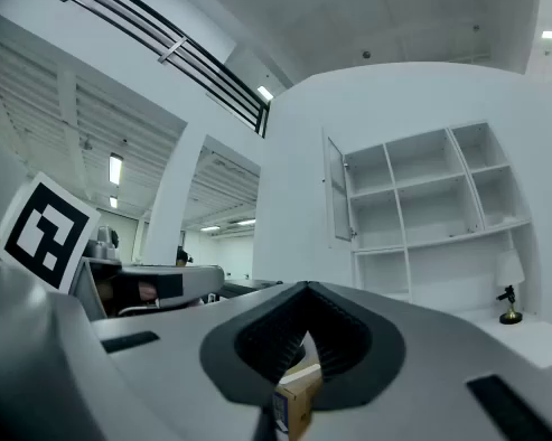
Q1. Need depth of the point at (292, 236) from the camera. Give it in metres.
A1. Depth: 1.45 meters.

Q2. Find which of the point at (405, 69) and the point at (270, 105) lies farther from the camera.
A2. It's the point at (270, 105).

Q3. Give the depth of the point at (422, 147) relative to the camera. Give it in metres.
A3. It's 0.76 meters away.

